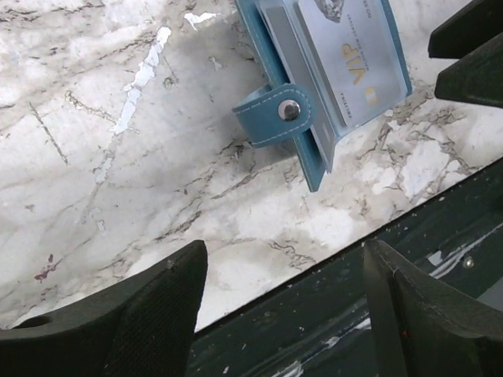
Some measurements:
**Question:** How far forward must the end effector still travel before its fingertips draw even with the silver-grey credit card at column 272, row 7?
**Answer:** About 134 millimetres, forward only.

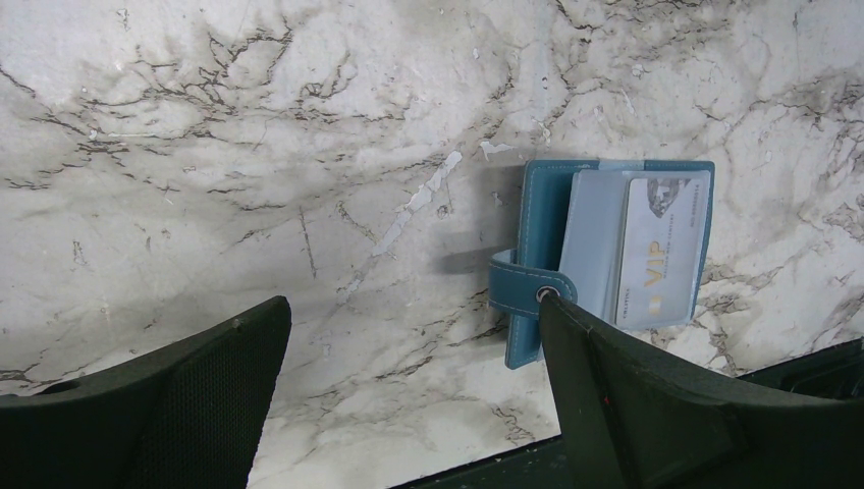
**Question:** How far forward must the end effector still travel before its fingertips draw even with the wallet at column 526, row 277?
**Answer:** About 30 millimetres, forward only.

